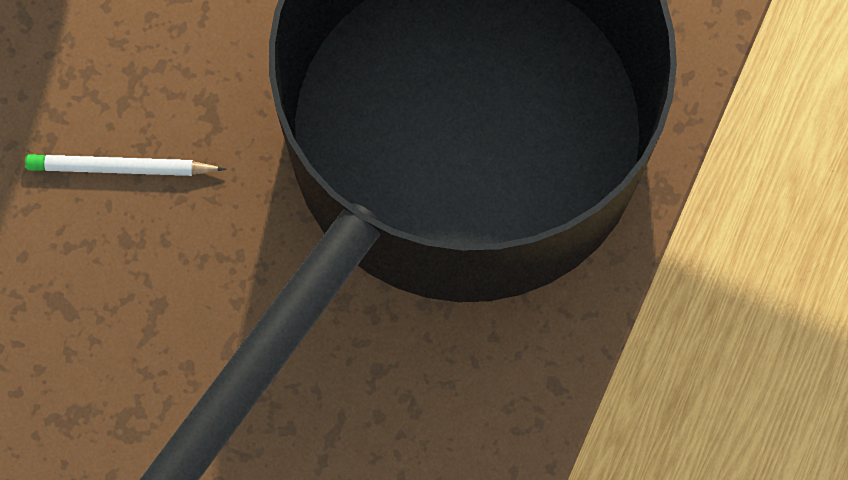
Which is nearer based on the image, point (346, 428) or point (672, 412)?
point (346, 428)

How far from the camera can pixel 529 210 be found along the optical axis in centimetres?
102.6

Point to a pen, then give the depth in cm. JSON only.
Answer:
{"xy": [117, 165], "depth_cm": 102.8}

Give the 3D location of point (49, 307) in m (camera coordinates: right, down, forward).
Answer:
(-0.200, 0.036, 1.015)

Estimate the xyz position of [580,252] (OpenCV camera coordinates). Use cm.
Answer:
(8.1, 0.6, 98.6)

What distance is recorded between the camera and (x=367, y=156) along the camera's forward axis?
103.4 cm

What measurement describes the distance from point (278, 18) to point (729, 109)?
3.158 ft

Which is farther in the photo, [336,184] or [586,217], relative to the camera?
[336,184]

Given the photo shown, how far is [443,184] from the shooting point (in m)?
1.030

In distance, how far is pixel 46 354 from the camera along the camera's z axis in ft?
3.307

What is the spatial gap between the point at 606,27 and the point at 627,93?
0.038 meters

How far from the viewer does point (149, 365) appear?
100.7cm

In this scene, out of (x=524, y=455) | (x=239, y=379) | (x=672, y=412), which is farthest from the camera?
(x=672, y=412)

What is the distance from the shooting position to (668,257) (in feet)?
5.864

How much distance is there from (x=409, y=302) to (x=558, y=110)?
0.135 meters

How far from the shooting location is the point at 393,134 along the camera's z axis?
40.85 inches

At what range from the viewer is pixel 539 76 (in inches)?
41.22

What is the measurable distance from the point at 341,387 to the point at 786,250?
87.7cm
